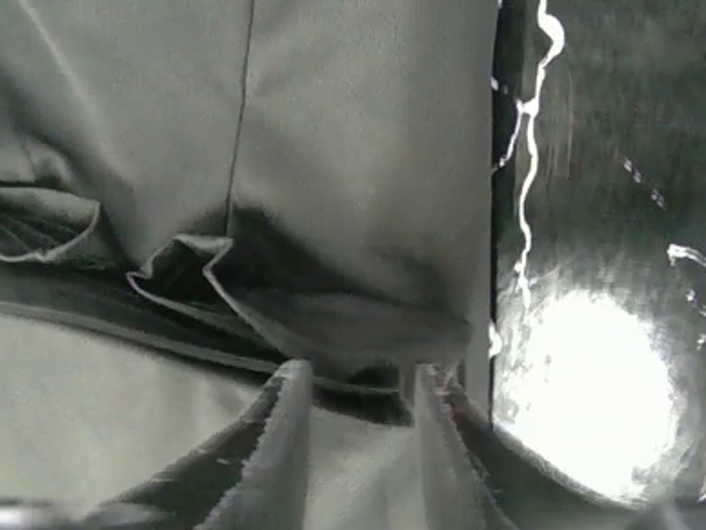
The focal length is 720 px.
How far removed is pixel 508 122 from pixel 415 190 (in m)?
0.027

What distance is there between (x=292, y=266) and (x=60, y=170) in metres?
0.078

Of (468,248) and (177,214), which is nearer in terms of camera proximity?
(468,248)

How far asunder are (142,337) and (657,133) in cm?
14.5

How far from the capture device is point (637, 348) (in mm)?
170

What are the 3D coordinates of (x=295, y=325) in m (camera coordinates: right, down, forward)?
(-0.015, 0.016, 0.189)

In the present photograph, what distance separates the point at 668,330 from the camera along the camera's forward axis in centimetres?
16.5

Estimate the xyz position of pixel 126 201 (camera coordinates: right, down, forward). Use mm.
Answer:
(-65, -18, 207)

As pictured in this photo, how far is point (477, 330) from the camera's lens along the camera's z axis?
7.25 inches

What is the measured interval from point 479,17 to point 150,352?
131 mm

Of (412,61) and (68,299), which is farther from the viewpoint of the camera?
(68,299)

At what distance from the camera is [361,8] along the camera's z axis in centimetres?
16.2

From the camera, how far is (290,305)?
7.58 inches

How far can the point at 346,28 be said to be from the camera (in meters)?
0.165

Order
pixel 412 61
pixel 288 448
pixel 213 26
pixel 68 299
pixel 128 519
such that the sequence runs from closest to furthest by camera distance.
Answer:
pixel 128 519, pixel 288 448, pixel 412 61, pixel 213 26, pixel 68 299

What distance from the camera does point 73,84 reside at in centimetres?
20.2

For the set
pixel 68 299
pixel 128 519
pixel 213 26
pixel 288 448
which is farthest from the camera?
pixel 68 299

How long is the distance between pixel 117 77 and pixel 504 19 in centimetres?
10.4

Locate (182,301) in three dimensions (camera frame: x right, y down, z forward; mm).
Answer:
(-49, 10, 205)

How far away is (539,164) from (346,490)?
110 mm

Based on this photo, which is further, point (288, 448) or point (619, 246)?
point (619, 246)

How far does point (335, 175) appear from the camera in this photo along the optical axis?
0.179 m

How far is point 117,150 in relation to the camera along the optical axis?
0.202 metres
